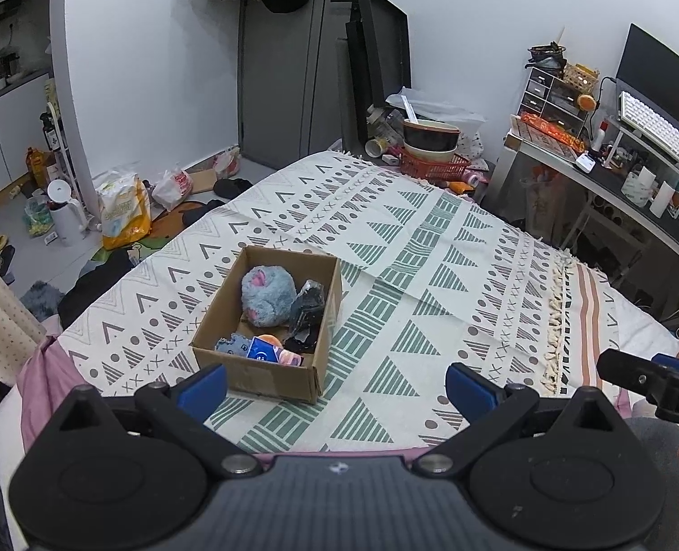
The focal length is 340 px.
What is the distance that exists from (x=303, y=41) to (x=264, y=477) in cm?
163.3

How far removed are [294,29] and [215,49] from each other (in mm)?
410

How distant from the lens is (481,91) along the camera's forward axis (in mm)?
1011

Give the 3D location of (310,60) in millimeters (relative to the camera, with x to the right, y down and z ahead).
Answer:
(-132, -978, 1297)

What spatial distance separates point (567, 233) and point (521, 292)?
0.594m

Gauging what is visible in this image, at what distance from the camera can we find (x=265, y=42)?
133.7 cm

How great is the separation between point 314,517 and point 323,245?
2.039 ft

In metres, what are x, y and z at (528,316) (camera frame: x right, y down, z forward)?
(0.367, 0.078, 0.575)

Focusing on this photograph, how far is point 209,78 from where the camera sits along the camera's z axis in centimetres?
137.7

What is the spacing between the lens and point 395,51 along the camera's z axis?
988mm

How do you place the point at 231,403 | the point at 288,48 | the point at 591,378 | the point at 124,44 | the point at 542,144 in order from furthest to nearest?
1. the point at 288,48
2. the point at 124,44
3. the point at 542,144
4. the point at 591,378
5. the point at 231,403

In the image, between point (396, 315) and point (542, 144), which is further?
point (542, 144)

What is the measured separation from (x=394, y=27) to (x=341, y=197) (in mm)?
731

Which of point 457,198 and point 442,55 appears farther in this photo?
point 442,55

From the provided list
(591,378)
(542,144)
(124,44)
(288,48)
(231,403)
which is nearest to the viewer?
(231,403)

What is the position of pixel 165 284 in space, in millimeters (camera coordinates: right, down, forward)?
(-311, 14, 544)

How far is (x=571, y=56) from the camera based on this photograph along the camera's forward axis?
0.722 meters

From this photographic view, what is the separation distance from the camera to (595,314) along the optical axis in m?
0.578

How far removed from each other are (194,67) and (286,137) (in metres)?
0.619

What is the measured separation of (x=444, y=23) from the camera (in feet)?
3.029

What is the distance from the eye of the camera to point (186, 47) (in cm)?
115.5

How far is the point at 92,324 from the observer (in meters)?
0.459
